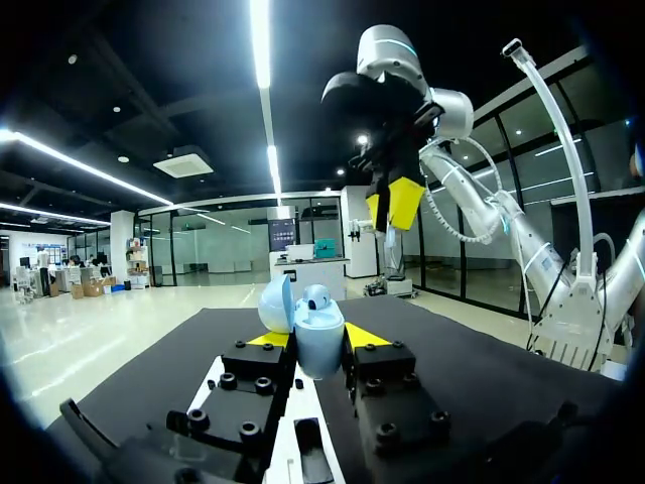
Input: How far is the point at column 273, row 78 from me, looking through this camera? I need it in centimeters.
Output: About 176.8 centimeters.
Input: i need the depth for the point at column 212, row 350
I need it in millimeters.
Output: Close to 346 millimeters.
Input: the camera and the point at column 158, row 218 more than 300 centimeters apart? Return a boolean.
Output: true
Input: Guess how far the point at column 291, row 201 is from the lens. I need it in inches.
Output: Close to 196.2 inches.
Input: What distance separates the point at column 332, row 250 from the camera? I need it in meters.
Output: Roughly 2.967 meters.
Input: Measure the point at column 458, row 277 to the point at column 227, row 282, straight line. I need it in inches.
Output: 187.3 inches
